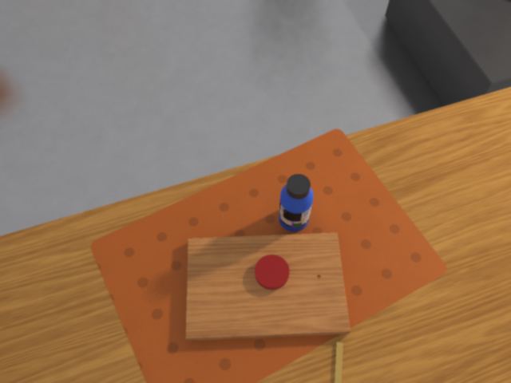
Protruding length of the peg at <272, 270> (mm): 9
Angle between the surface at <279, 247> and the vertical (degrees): 90
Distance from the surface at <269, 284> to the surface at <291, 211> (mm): 98
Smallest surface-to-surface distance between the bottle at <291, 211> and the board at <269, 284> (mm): 9
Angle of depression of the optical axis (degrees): 61
